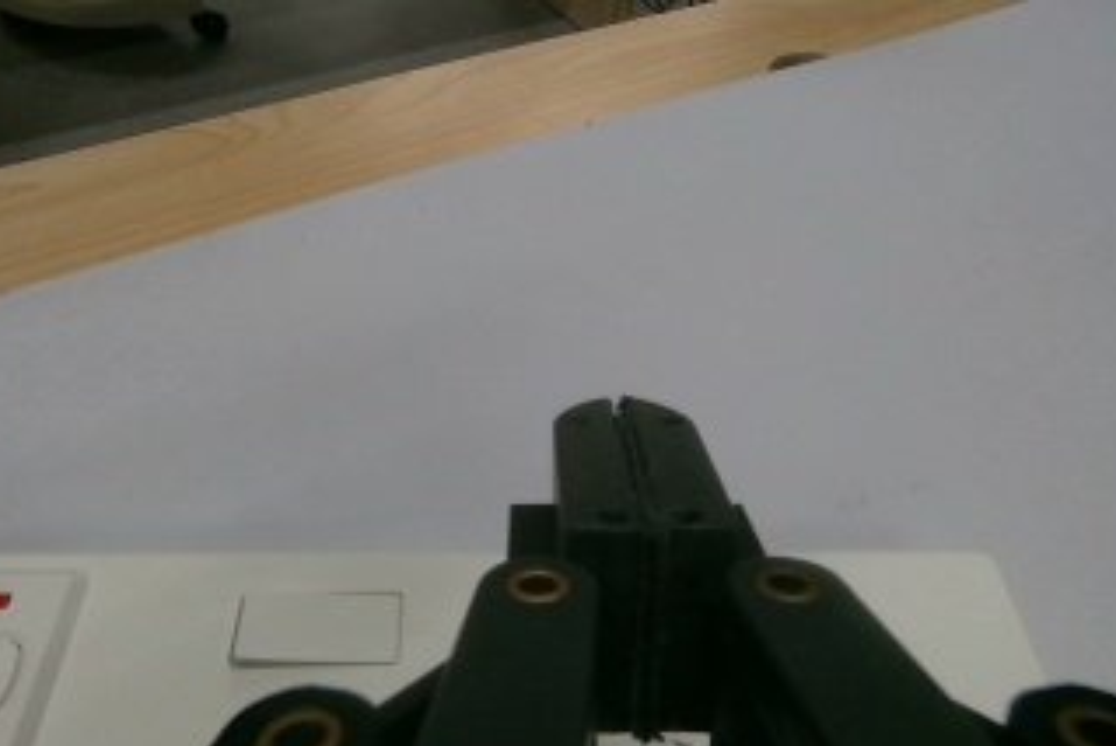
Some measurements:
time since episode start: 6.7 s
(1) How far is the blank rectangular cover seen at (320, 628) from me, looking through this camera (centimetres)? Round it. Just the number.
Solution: 14
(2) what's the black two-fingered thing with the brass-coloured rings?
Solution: It's the robot's gripper, with its jaws closed.
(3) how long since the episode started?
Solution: 6.7 s
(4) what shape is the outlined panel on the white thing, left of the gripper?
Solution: rectangle, wider than tall
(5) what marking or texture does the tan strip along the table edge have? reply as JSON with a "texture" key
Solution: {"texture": "wood grain"}
